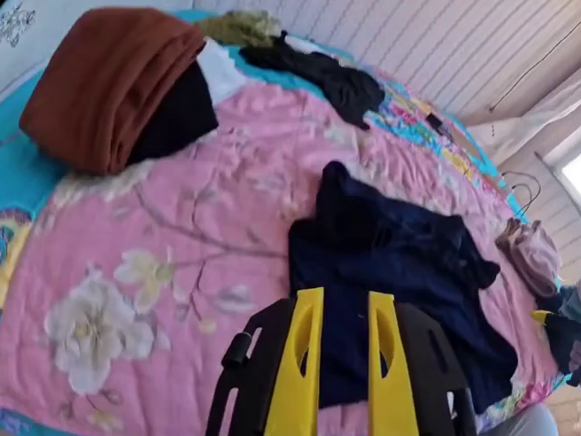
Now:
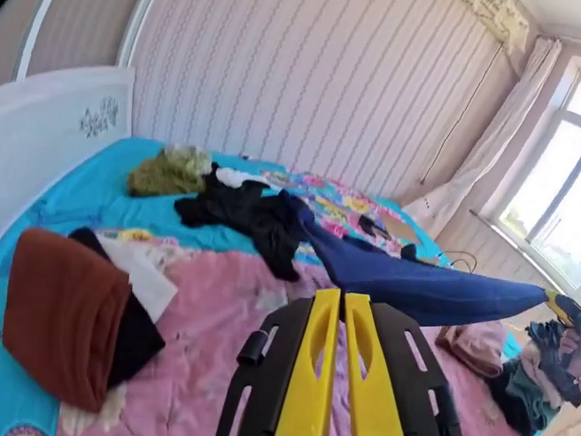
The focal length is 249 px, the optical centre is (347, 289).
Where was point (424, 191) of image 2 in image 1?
[492, 118]
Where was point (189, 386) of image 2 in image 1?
[234, 175]
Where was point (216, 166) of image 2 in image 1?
[285, 33]
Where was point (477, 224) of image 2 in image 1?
[541, 167]
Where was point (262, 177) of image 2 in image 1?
[331, 55]
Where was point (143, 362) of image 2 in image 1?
[183, 145]
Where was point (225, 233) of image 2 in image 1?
[293, 79]
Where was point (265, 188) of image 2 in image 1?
[334, 61]
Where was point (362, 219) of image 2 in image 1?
[430, 117]
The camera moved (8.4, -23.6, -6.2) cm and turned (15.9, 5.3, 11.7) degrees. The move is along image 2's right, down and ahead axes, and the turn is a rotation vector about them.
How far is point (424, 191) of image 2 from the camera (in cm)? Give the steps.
Match in image 1: (492, 118)
Lens distortion: too large to triangulate
Depth ≈ 221.8 cm
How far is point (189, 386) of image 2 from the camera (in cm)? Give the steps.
Match in image 1: (234, 175)
Lens distortion: too large to triangulate
Depth ≈ 41.9 cm
